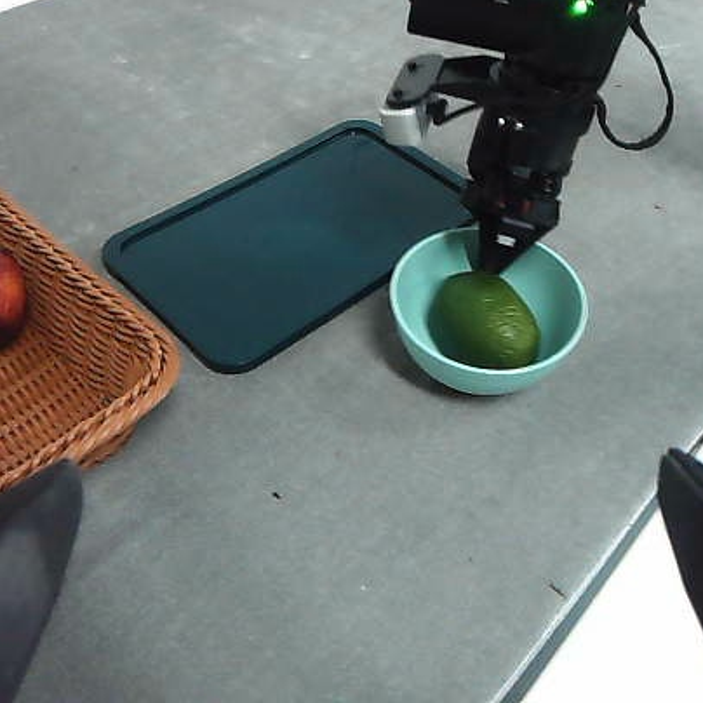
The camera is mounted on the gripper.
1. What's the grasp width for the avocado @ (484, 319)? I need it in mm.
75 mm
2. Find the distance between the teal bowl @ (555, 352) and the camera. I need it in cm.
48.2 cm
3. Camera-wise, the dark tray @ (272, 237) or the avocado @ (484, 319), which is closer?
the avocado
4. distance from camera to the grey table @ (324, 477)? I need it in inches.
18.0 in
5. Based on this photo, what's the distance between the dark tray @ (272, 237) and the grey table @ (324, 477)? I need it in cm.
20.8 cm
